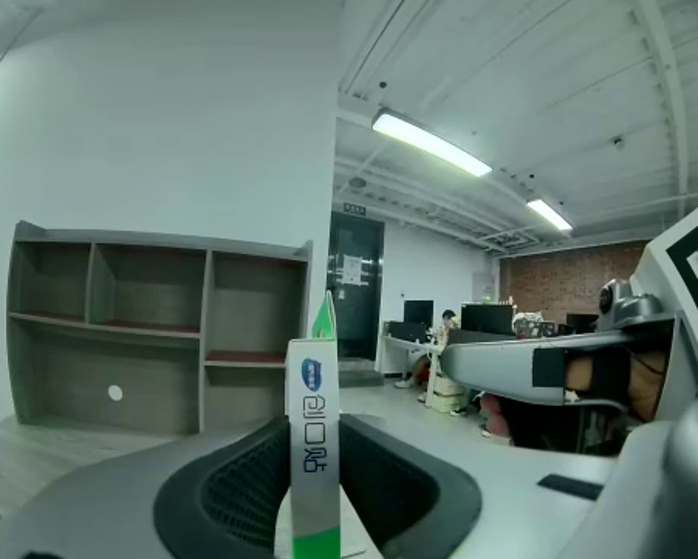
(1) Depth check: is pixel x=161, y=143 in front of the pack at pixel x=314, y=448 from the camera's point of view? Yes or no?
Solution: No
(2) How far away from the viewer does pixel x=509, y=273 sit?
Solution: 4973 mm
(3) For pixel x=191, y=313 and pixel x=497, y=318, which is farther from the camera?
Solution: Pixel x=497, y=318
(4) For the log: distance between pixel x=106, y=381 and pixel x=497, y=318?
Solution: 2803 mm
(5) Quick check: how far is pixel x=268, y=349 from the pack at pixel x=314, y=448?
Solution: 614 mm
(6) Find the depth of pixel x=342, y=302.
Solution: 3751 mm
(7) how far pixel x=161, y=143 from pixel x=191, y=313
Solution: 554 mm
